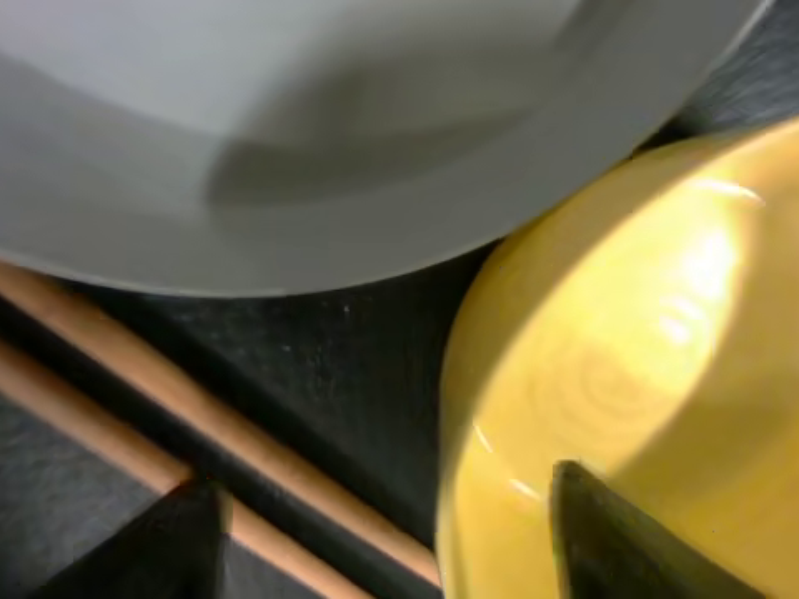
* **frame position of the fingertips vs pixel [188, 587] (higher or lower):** higher
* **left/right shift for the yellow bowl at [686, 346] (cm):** 7 to the right
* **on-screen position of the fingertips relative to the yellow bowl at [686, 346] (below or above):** below
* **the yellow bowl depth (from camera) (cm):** 13
